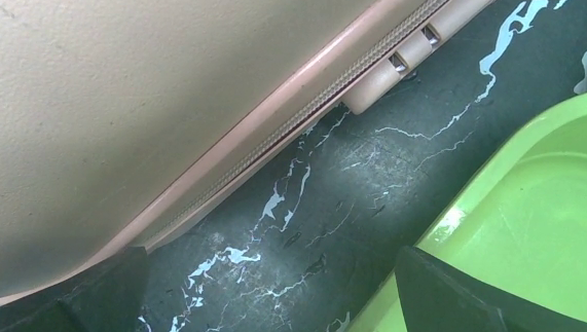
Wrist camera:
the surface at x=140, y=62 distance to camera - 86 mm.
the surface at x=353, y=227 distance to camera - 268 mm.
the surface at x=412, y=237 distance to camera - 263 mm.
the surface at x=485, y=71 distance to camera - 263 mm.
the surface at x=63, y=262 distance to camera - 125 mm.
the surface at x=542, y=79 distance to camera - 259 mm.
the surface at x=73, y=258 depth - 128 mm.
